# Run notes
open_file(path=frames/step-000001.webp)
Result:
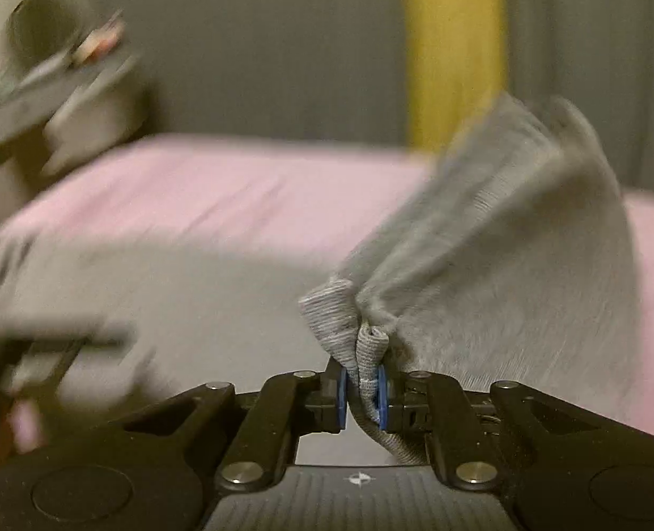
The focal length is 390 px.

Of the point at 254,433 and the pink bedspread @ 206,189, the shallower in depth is the point at 254,433.
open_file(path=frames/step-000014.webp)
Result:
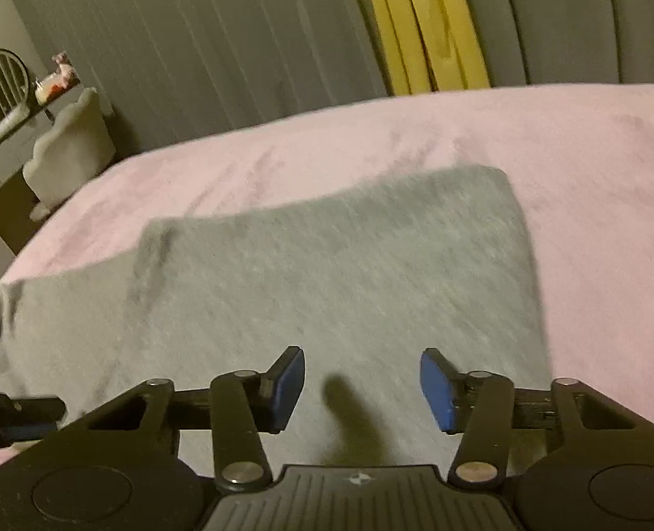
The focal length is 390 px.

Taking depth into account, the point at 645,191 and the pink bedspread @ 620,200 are 2.9cm apart.
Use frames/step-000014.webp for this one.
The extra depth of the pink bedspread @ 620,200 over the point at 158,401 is 16.0cm.
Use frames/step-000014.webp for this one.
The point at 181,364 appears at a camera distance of 23.8cm.
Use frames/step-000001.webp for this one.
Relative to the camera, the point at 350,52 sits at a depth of 110.1cm.
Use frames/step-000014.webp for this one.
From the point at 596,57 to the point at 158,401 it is 125.8cm.
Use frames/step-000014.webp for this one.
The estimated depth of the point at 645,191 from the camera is 23.6cm.
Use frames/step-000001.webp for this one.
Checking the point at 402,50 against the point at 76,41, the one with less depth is the point at 402,50.
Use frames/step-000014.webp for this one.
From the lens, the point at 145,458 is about 5.8cm away.
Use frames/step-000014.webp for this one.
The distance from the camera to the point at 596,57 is 82.4cm.
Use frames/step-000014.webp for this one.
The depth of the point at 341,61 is 109.0cm.
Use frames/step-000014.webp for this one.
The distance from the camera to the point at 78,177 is 138.5cm.
